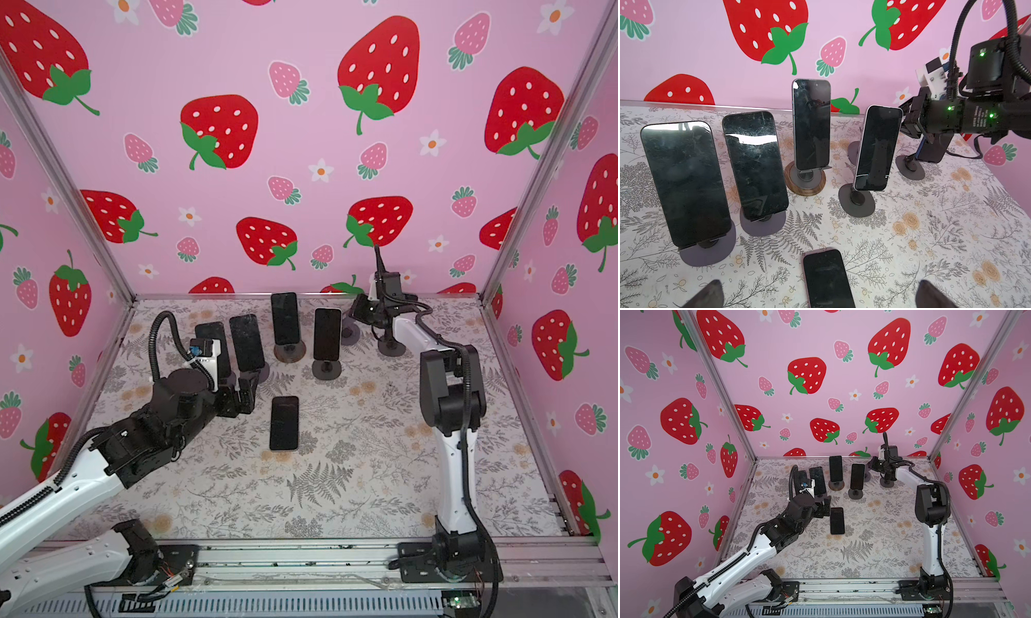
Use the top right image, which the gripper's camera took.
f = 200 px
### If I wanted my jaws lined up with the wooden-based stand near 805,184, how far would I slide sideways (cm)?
2.8 cm left

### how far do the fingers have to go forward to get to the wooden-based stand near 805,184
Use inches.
12.2 in

